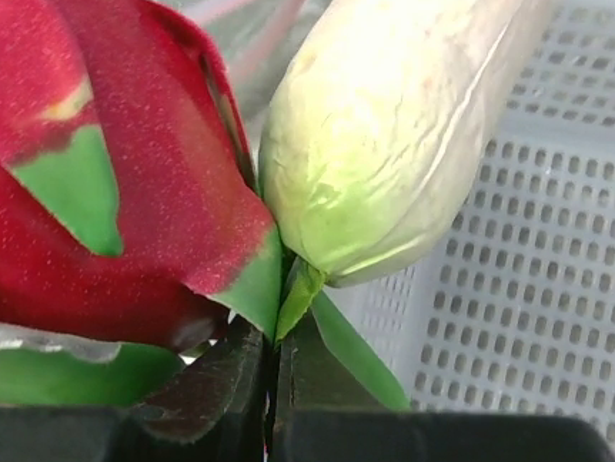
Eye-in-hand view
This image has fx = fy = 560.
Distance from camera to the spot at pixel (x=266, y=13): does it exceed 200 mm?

Yes.

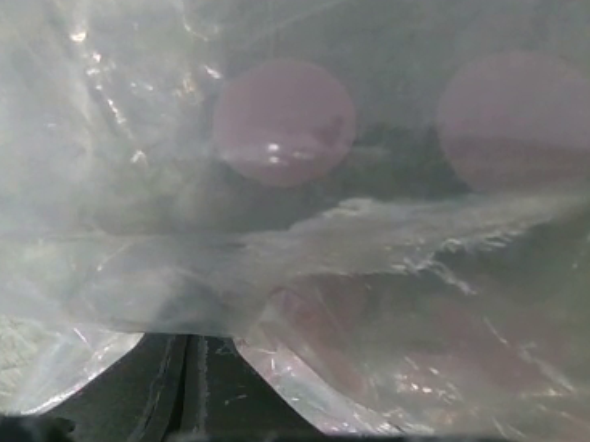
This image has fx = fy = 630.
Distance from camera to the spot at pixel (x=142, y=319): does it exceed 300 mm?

No.

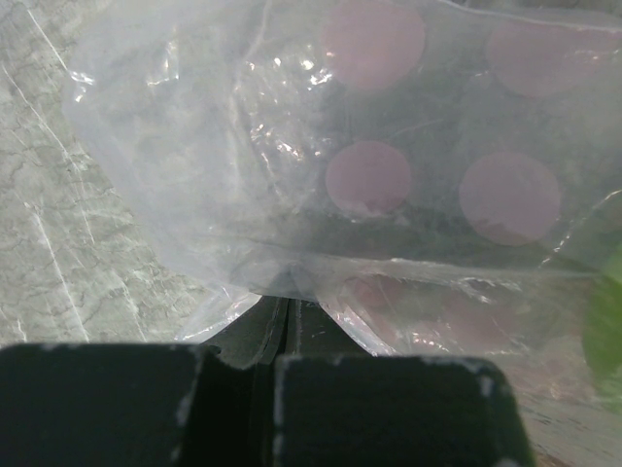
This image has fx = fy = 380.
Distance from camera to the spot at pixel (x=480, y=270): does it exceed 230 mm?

No.

